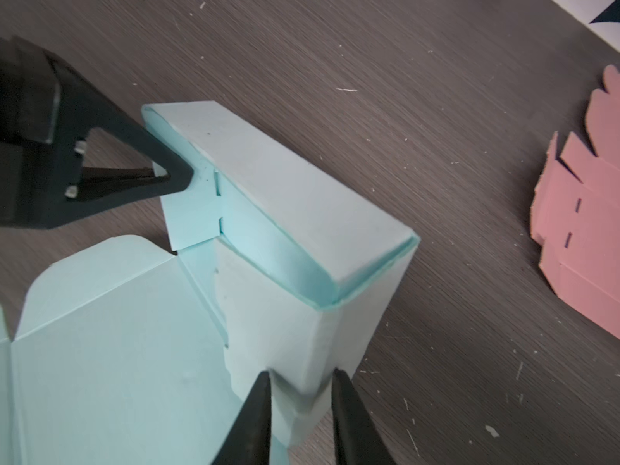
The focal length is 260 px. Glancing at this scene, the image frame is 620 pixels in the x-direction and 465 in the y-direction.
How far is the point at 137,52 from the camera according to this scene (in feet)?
0.880

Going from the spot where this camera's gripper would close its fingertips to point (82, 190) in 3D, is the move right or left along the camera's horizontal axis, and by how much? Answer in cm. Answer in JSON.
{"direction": "left", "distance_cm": 11.2}

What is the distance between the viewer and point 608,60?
14.28 inches

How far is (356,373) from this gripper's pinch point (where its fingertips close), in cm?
15.0

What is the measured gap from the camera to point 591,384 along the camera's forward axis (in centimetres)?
25.1

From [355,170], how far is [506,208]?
168 mm

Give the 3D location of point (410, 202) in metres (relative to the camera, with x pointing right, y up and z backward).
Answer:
(0.102, 0.028, -0.270)

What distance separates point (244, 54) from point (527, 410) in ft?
1.407

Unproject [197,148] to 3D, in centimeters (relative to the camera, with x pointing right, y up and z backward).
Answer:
(-5.0, 3.4, -11.3)

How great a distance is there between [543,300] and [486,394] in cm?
10.8

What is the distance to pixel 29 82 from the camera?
8.3 centimetres

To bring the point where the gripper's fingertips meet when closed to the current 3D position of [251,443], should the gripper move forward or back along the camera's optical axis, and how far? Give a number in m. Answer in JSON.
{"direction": "back", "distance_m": 0.032}

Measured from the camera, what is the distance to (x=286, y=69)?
0.288 metres

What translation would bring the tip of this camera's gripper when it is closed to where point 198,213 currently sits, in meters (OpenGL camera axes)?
(-0.081, 0.064, -0.101)

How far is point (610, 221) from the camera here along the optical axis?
0.296 meters

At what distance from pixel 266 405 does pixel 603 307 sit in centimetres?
36.1

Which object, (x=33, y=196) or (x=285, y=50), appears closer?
(x=33, y=196)

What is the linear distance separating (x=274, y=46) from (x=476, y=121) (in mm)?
245

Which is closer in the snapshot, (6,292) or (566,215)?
(6,292)

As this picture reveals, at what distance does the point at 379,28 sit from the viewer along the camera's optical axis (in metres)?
0.321

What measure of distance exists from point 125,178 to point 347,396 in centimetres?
16.0

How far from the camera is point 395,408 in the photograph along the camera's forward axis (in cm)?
22.1

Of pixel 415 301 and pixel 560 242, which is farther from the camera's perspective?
pixel 560 242

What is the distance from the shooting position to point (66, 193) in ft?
0.391

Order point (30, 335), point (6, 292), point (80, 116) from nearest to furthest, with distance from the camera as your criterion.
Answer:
point (80, 116) → point (30, 335) → point (6, 292)

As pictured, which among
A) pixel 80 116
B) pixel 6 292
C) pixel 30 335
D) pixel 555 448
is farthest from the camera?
pixel 555 448

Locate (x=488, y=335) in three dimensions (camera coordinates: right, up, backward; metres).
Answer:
(0.167, -0.091, -0.248)
